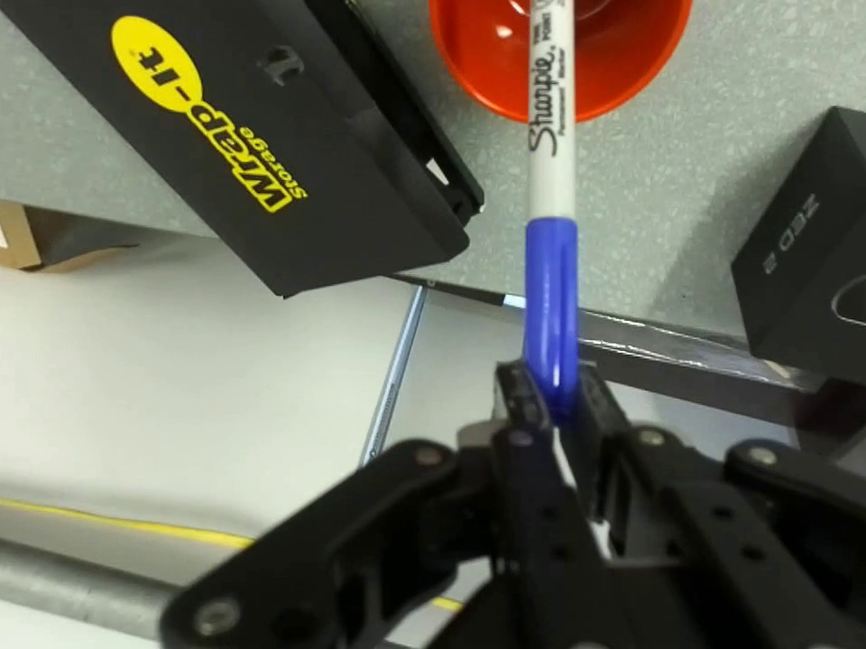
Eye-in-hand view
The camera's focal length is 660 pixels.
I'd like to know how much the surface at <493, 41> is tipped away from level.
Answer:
Approx. 81 degrees.
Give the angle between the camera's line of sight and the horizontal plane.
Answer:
Approx. 46 degrees.
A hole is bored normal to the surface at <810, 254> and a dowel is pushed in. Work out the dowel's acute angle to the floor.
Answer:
Approx. 3 degrees.
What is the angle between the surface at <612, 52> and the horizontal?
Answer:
Approx. 81 degrees.
